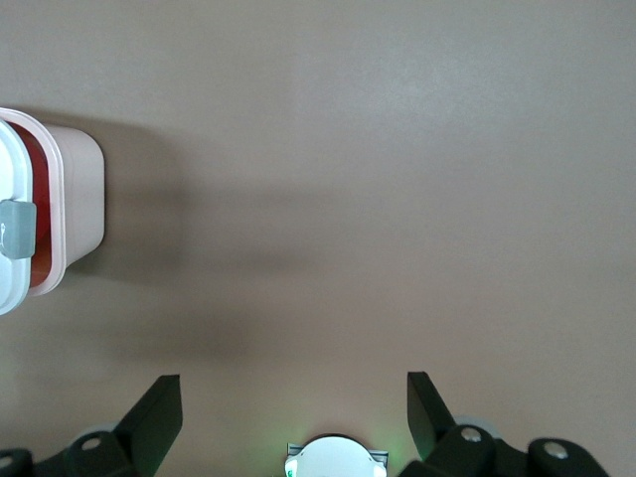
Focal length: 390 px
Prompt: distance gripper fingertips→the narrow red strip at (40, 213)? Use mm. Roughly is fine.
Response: 446

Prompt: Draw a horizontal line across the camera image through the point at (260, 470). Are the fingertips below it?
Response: no

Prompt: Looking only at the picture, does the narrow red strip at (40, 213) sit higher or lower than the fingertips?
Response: higher

